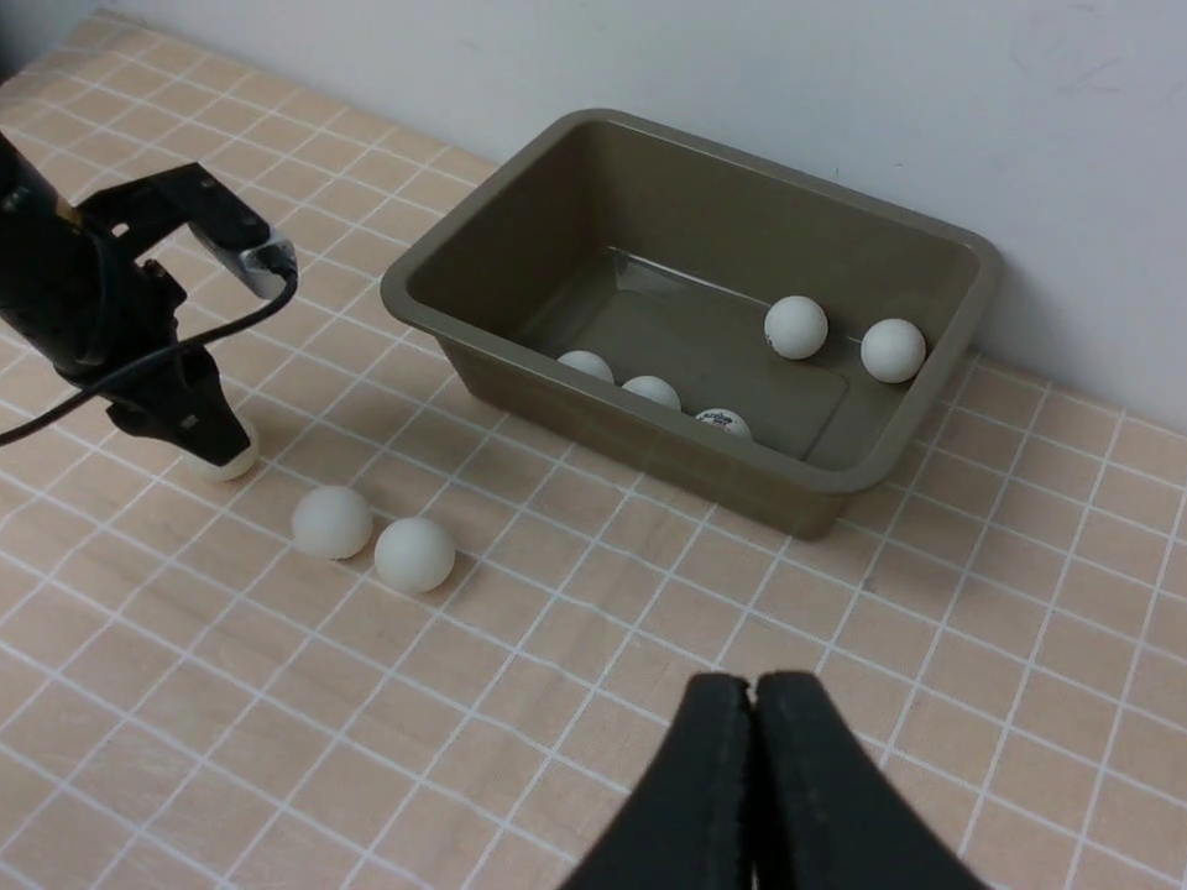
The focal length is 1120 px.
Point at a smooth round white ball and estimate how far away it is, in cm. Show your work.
Location: (413, 554)
Edge pixels: (375, 555), (455, 555)
Apparent size = 455 - 375 = 80 px
Physical size ≈ 4.0 cm
Depth = focal length · physical size / apparent size = 1120 · 4.0 / 80 = 56.0 cm
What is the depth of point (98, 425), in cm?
67.2
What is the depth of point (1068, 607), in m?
0.610
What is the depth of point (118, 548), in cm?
61.6
